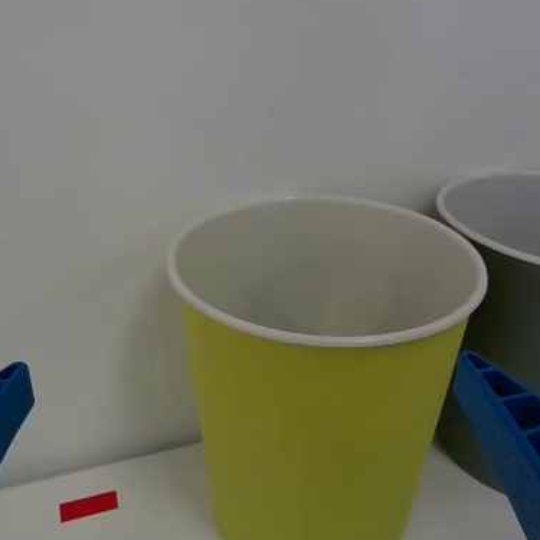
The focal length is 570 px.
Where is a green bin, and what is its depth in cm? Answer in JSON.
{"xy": [323, 383], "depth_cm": 30.2}
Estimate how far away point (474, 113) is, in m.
0.499
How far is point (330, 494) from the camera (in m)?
0.350
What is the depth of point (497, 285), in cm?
40.2
